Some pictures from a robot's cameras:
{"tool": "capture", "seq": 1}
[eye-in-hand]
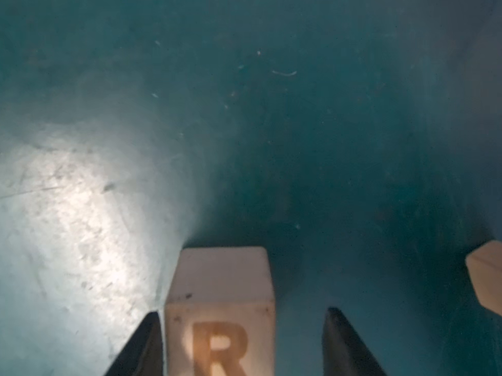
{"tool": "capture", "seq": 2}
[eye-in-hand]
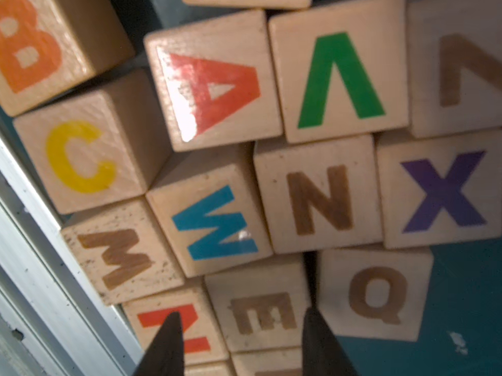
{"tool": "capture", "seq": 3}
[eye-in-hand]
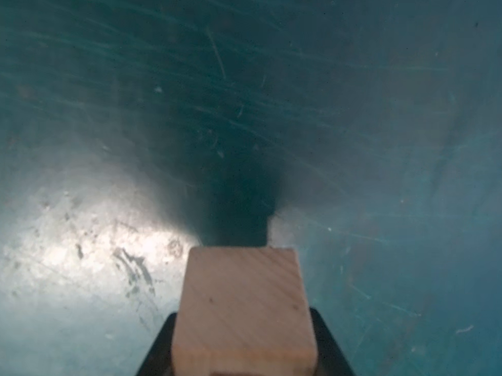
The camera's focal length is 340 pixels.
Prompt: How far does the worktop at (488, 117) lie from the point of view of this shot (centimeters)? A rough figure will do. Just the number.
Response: 13

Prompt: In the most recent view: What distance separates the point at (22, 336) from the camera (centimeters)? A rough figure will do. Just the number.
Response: 12

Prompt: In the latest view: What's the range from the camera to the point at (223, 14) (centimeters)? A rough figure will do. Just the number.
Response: 10

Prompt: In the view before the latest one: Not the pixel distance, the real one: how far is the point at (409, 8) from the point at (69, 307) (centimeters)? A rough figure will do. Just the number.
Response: 17

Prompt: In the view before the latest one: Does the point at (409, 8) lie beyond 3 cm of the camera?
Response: yes

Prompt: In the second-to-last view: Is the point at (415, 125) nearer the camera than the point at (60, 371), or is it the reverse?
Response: point at (415, 125)

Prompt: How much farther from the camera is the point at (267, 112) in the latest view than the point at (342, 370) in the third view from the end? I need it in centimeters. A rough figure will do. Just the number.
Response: 3

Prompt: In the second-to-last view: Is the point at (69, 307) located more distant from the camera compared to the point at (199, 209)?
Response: yes

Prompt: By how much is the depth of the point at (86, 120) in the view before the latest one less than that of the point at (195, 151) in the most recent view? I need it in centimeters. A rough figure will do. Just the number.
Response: 2

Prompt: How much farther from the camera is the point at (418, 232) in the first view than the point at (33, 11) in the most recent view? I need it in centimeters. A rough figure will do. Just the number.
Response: 4

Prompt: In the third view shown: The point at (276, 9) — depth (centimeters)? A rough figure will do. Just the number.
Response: 10

